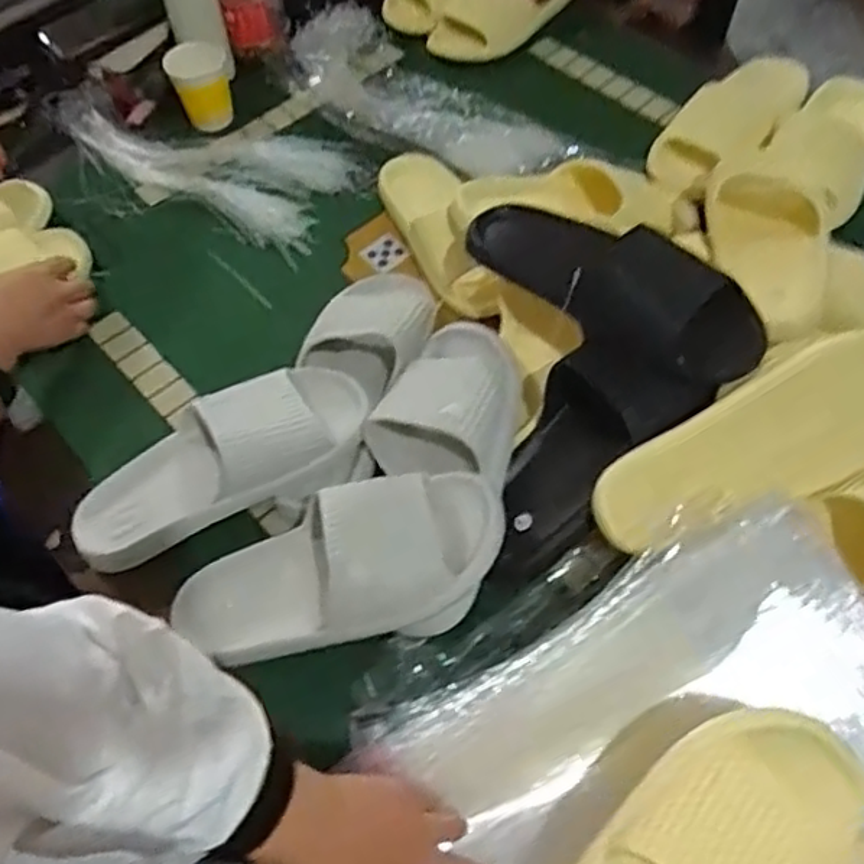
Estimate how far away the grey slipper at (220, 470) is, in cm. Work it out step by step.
Edges: (72, 521), (367, 400)
Real size across the view ~ 27.4 cm
Size in the image = sqrt((367 - 72)**2 + (521 - 400)**2) = 319 px
Focal length ~ 820 px
Distance from the camera = focal length * real size / size in the image = 820 * 27.4 / 319 = 70.4 cm
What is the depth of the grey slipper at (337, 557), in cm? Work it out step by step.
Edges: (176, 593), (503, 540)
Real size across the view ~ 25.7 cm
Size in the image = sqrt((503 - 176)**2 + (593 - 540)**2) = 331 px
Distance from the camera = focal length * real size / size in the image = 820 * 25.7 / 331 = 63.7 cm
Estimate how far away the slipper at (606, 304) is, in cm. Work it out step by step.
Edges: (472, 221), (767, 346)
Real size across the view ~ 26.7 cm
Size in the image = sqrt((767 - 472)**2 + (346 - 221)**2) = 320 px
Distance from the camera = focal length * real size / size in the image = 820 * 26.7 / 320 = 68.4 cm
